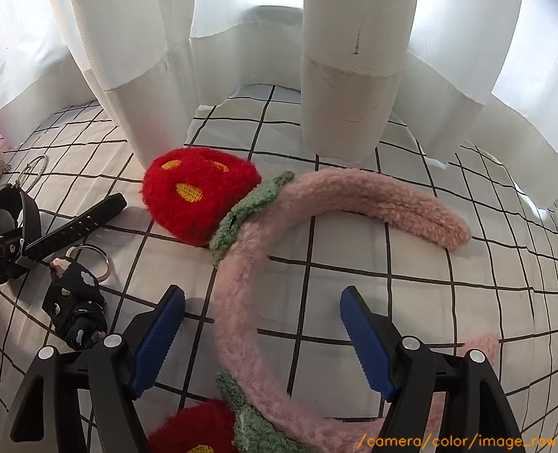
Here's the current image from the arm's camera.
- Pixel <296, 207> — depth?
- 12.0 centimeters
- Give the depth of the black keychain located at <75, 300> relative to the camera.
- 8.9 centimeters
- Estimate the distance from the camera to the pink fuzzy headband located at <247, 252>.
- 9.9 centimeters
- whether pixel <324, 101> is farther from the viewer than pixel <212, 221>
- yes
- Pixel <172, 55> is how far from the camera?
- 12.3 centimeters
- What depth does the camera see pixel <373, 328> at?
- 8.0 centimeters
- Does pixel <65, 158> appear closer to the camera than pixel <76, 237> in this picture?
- no
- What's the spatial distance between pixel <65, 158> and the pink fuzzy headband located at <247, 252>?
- 21.5 centimeters
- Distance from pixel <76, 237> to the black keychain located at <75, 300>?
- 5.5 centimeters
